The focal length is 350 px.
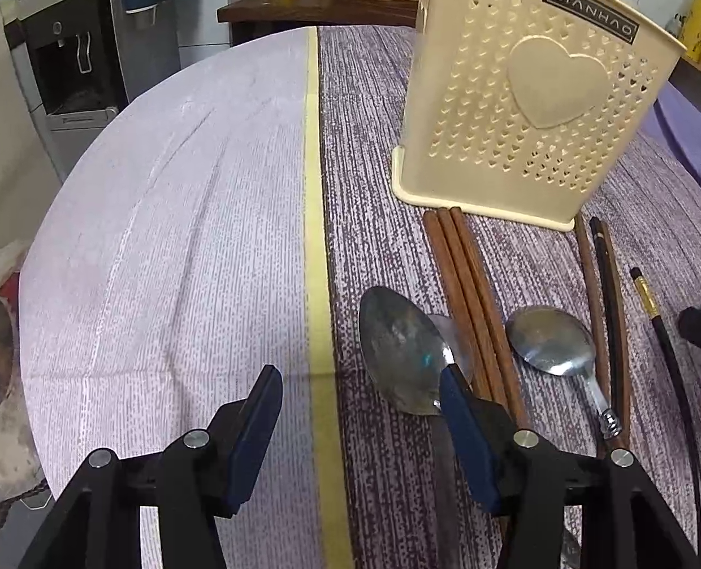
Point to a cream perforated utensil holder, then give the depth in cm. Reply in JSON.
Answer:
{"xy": [535, 109], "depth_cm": 13.9}

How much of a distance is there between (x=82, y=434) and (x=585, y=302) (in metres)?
0.27

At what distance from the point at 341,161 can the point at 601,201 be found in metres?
0.22

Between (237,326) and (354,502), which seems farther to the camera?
(237,326)

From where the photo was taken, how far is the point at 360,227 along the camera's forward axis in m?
0.19

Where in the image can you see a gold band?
(648, 307)

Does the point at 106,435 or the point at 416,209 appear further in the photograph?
the point at 416,209

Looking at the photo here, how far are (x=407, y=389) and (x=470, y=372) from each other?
31 mm

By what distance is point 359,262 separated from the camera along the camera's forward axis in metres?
0.18

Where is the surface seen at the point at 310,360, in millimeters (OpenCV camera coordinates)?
(-17, 32, 144)

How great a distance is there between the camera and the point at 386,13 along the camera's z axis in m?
0.55

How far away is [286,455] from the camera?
0.12 metres

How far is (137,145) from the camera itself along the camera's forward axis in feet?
0.75

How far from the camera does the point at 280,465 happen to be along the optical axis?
0.389 ft

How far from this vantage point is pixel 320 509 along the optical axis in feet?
0.36

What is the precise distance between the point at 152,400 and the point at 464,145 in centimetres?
19.7

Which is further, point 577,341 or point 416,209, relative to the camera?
point 416,209

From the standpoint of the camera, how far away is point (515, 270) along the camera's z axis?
0.596 ft

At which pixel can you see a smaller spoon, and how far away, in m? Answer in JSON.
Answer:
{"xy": [552, 341], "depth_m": 0.144}

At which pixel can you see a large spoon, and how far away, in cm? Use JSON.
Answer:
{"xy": [399, 352], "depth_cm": 12.6}

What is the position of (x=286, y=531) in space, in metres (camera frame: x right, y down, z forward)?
(-0.024, 0.091, 0.104)
